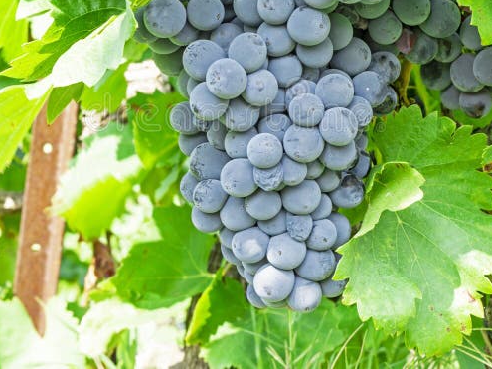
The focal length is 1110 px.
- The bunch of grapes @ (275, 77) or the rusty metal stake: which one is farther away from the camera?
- the rusty metal stake
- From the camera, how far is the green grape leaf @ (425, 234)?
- around 48.0 cm
